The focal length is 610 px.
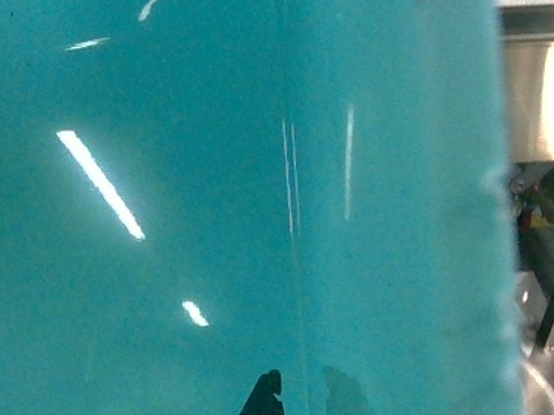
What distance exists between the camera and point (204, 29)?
141 millimetres

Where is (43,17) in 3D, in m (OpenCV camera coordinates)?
(-0.055, -0.045, 0.143)

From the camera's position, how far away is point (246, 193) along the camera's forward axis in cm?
14.1

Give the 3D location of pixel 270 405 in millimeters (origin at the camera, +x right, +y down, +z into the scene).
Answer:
(-1, 31, 92)

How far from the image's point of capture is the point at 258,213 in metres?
0.140

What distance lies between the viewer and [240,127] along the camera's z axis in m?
0.141

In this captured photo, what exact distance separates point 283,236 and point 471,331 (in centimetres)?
6.2

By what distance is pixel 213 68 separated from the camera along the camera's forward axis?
14.2 centimetres

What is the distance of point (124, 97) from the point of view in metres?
0.148

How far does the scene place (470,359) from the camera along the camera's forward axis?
0.080 meters

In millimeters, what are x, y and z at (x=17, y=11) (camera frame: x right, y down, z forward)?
(-62, -47, 143)

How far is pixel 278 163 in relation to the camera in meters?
0.138

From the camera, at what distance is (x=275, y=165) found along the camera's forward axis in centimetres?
13.8
